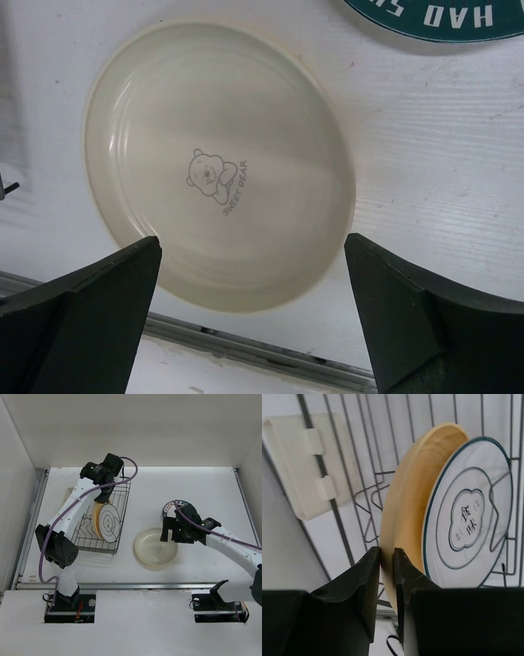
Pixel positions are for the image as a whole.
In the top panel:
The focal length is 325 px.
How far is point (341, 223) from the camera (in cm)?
21.0
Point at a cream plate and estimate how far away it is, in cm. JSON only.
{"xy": [220, 165], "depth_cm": 23.6}
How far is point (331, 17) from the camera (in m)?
0.184
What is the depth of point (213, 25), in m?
0.194
